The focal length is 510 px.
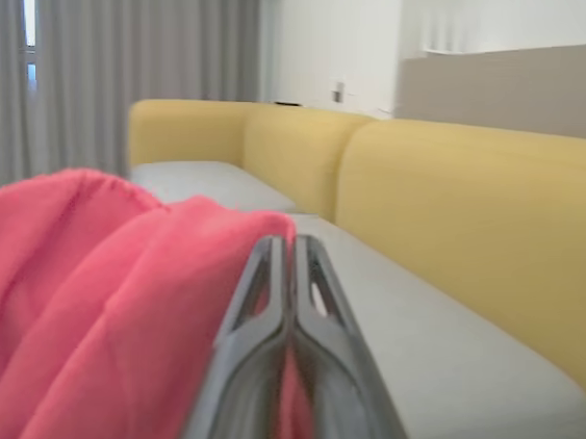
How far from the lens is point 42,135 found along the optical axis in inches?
128.23

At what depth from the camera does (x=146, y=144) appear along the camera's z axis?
8.791 ft

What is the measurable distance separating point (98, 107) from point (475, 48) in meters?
2.436

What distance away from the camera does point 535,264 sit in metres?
0.921

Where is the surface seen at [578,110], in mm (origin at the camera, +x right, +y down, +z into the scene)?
(676, -258, 1202)

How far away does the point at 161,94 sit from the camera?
3.442 metres

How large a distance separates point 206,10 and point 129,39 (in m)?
0.552

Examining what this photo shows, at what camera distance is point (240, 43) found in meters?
3.547

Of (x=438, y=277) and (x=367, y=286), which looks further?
(x=438, y=277)

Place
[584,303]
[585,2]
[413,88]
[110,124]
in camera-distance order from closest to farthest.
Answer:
[584,303], [585,2], [413,88], [110,124]

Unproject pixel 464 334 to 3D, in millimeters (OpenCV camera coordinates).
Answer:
(296, 199, 885)

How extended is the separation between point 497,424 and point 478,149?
0.632 metres

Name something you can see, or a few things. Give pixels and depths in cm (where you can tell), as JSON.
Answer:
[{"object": "red cloth", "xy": [34, 355]}, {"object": "yellow backrest", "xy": [556, 251], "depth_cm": 88.0}]

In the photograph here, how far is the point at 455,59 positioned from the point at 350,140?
0.419 metres

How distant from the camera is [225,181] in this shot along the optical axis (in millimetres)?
2151

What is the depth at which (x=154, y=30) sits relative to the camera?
131.35 inches

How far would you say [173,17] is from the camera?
3.358 metres

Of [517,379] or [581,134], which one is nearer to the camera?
[517,379]
